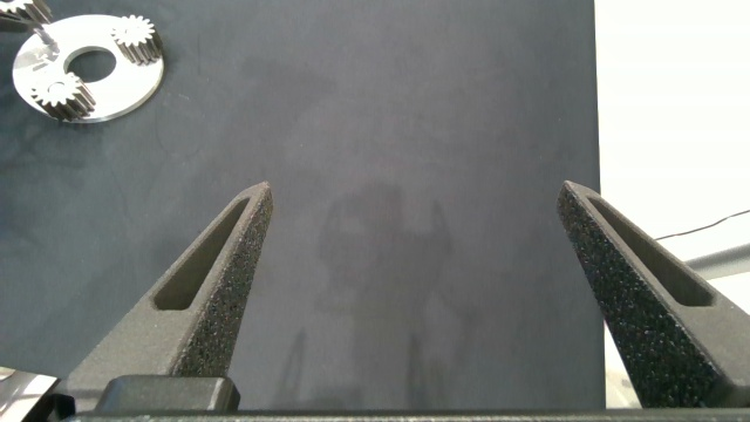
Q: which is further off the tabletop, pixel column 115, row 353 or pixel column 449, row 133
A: Pixel column 115, row 353.
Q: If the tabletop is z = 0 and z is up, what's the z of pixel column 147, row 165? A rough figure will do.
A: 0 cm.
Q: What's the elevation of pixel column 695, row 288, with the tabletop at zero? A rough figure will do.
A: 28 cm.
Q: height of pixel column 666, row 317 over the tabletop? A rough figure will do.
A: 29 cm.
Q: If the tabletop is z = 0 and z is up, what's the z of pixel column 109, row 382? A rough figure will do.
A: 28 cm.
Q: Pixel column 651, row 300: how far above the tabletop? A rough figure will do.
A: 28 cm.
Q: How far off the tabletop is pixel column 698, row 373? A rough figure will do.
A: 29 cm.
